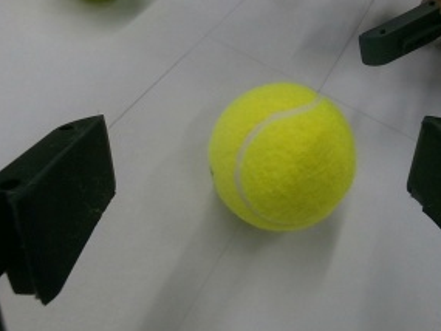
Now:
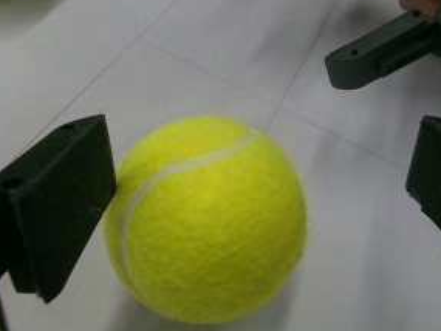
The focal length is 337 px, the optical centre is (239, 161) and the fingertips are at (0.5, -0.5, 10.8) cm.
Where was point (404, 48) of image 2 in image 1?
[422, 30]
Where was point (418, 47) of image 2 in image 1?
[433, 29]
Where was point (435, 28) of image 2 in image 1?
out of view
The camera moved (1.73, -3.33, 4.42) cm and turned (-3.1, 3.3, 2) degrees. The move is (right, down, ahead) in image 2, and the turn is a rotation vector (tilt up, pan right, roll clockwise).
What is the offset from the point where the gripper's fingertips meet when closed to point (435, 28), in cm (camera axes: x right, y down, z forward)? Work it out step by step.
Match in image 1: out of view, so can't triangulate
Depth ≈ 13.5 cm
Right of the camera = (x - centre x) × depth / focal length = (435 - 239) × 13.5 / 337 = 7.9 cm
Down from the camera = (y - centre y) × depth / focal length = (28 - 161) × 13.5 / 337 = -5.3 cm
Offset = (right, down, depth) - fingertips = (7.9, -5.3, 13.5) - (0.5, -0.5, 10.8) = (7.4, -4.8, 2.7) cm
Would closing now pinch that exact spot? no
